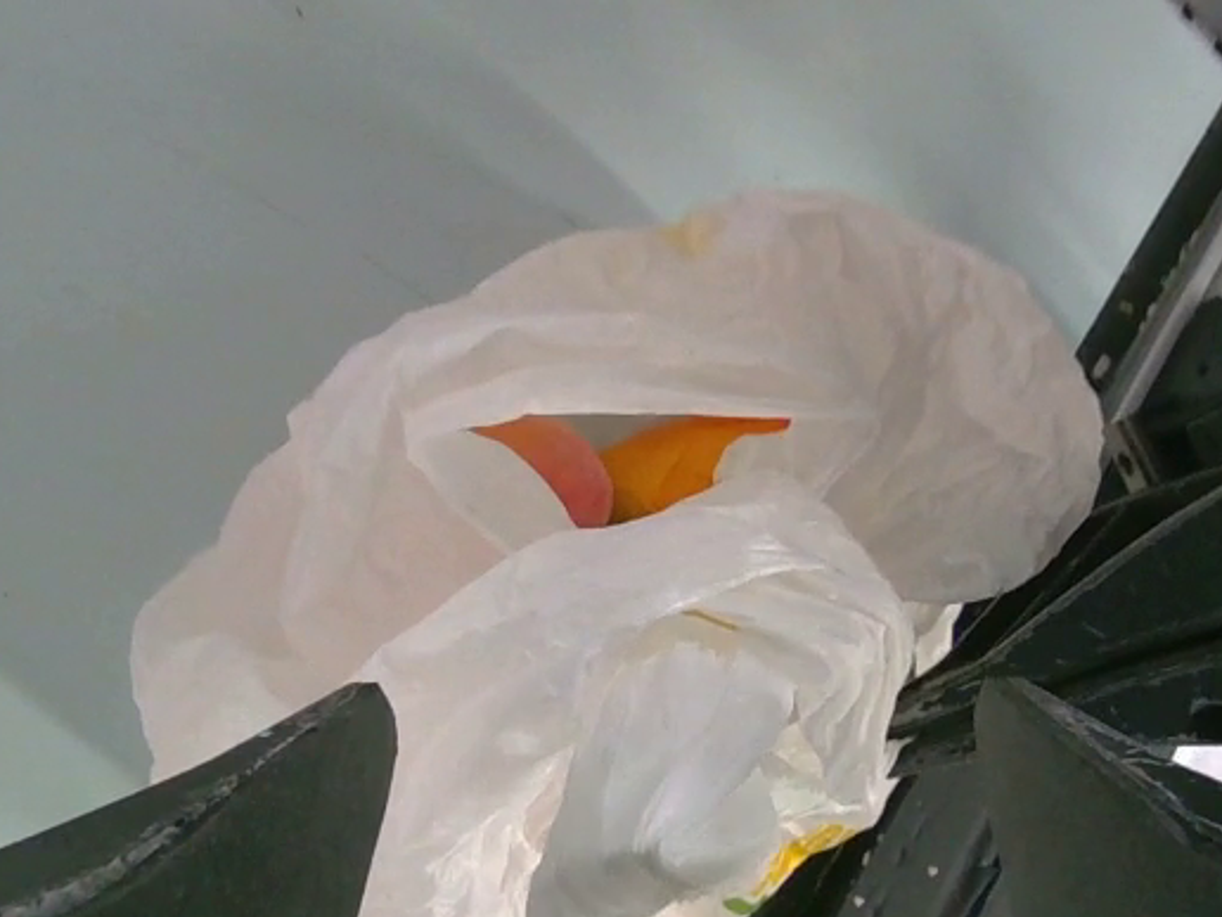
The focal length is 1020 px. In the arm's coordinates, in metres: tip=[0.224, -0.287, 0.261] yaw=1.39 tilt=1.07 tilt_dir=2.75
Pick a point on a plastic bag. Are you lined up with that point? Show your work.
Plastic bag: pixel (638, 674)
Spot straight below the gripper: (656, 702)
Offset right in the image ~ -0.002 m
Offset up in the image ~ 0.005 m
Image right, in the arm's axes = (cos(yaw), sin(yaw)) = (cos(1.39), sin(1.39)) = (0.180, 0.984)
Image up, in the arm's axes = (-sin(yaw), cos(yaw)) = (-0.984, 0.180)
Move = offset right * image right + offset up * image up = -0.002 * (0.180, 0.984) + 0.005 * (-0.984, 0.180) = (-0.005, -0.001) m
Target = tip + move = (0.224, -0.287) + (-0.005, -0.001) = (0.219, -0.288) m
Distance to move = sqrt((-0.005)**2 + (-0.001)**2) = 0.005 m
Lined up (within 0.02 m)? 0.005 < 0.02, so yes
